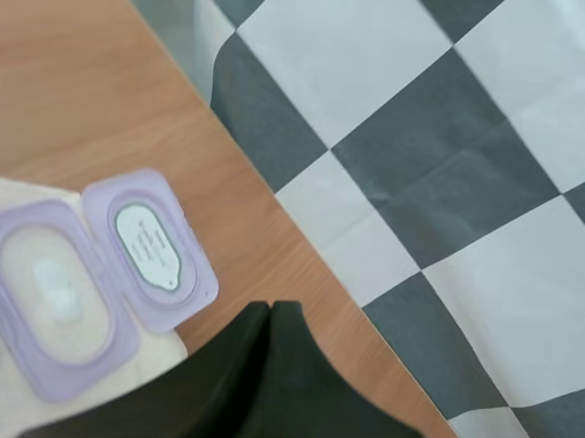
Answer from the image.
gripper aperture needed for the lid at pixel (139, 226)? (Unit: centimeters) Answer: 6.2 centimeters
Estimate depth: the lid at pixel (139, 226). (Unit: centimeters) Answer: Approximately 31.6 centimeters.
